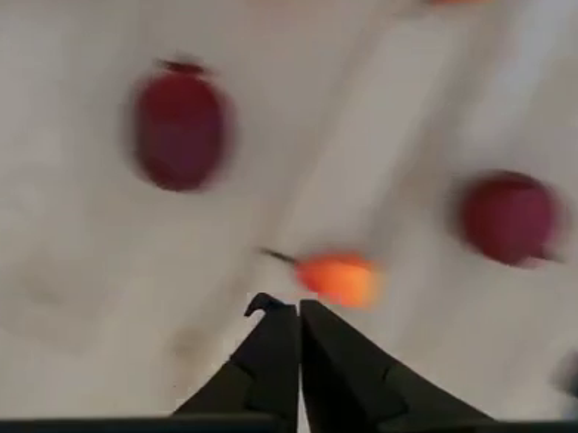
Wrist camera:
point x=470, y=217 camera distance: 23.5 centimeters.
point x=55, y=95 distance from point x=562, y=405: 33.7 centimeters.
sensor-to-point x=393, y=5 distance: 23.2 centimeters.
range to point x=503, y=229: 22.6 centimeters.
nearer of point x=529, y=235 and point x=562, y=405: Point x=529, y=235.
